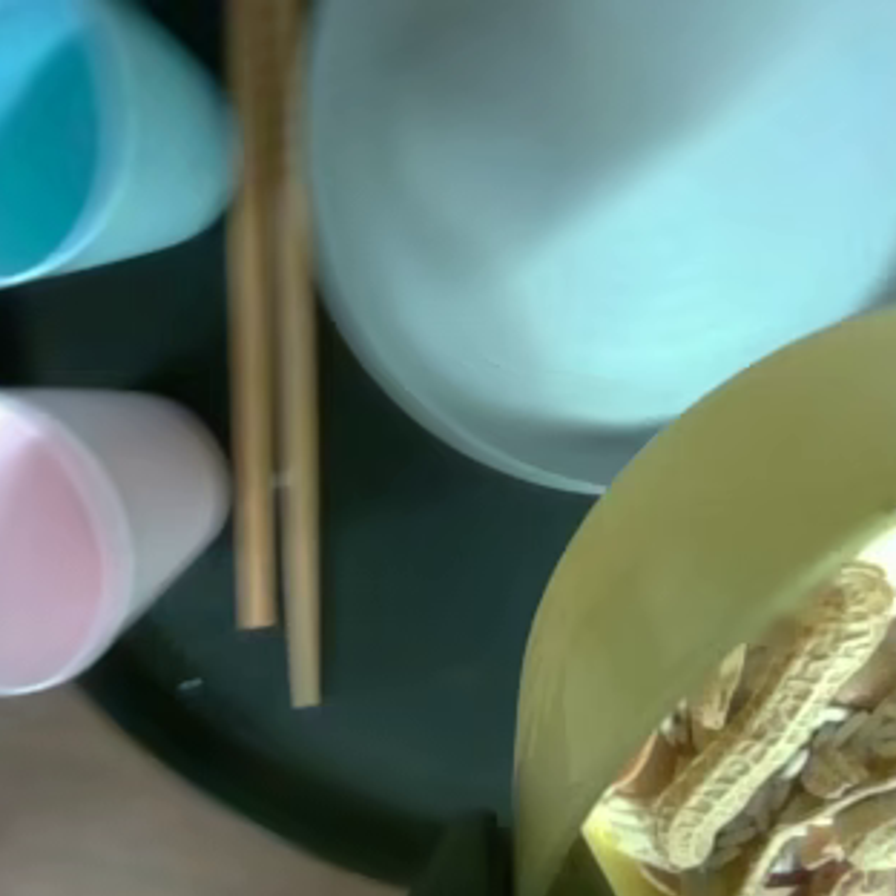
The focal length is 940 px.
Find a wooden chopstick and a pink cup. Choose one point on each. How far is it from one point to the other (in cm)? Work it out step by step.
Wooden chopstick: pixel (248, 225), depth ≈ 27.9 cm
Pink cup: pixel (24, 506), depth ≈ 26.2 cm
Offset across the image ≈ 10.3 cm
Depth offset = 27.9 - 26.2 = 1.7 cm
Total distance = sqrt(offset across the image^2 + depth offset^2) = sqrt(10.3^2 + 1.7^2) = 10.4 cm
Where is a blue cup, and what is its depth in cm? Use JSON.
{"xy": [7, 124], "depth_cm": 23.6}
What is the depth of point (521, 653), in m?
0.304
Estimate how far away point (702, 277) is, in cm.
26.7
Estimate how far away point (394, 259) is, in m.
0.275
